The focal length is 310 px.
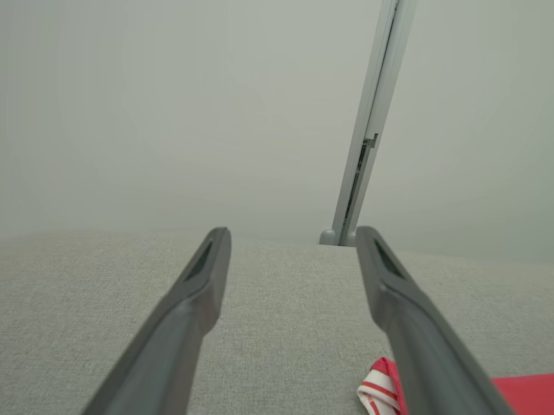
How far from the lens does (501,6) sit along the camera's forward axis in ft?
2.082

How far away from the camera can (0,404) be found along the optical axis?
0.677 feet

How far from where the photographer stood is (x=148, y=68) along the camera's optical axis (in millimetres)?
654

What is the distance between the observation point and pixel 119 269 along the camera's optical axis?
36.1 centimetres

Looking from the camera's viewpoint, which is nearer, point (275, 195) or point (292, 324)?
point (292, 324)

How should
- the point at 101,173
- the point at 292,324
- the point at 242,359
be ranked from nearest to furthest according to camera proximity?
the point at 242,359 → the point at 292,324 → the point at 101,173

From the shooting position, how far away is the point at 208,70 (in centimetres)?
66.2

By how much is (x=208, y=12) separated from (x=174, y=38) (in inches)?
3.29

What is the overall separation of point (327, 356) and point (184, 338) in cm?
22.8

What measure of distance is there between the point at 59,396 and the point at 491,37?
922 millimetres

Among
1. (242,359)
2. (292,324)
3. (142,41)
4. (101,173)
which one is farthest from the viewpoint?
(101,173)

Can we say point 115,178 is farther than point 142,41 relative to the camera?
Yes

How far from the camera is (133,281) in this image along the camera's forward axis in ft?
1.121

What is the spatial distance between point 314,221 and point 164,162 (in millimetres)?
383

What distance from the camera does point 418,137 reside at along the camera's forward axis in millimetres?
734

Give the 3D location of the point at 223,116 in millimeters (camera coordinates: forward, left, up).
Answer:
(697, 116, 199)

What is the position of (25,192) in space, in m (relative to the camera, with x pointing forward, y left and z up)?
(0.738, 0.569, 0.033)

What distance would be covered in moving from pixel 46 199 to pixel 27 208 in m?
0.053

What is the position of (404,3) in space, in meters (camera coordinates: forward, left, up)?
(0.632, -0.265, 0.426)

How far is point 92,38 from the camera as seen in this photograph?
0.627 m

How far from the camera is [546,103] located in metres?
0.714

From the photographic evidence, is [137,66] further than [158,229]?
No

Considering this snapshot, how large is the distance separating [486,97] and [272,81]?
507mm
